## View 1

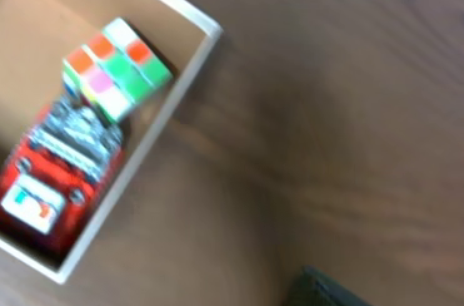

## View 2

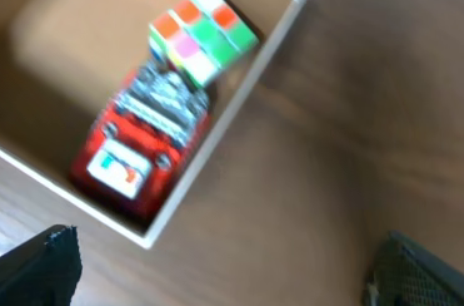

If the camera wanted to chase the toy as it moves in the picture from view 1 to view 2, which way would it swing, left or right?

Right

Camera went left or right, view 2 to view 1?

Right

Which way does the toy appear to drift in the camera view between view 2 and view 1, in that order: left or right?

Left

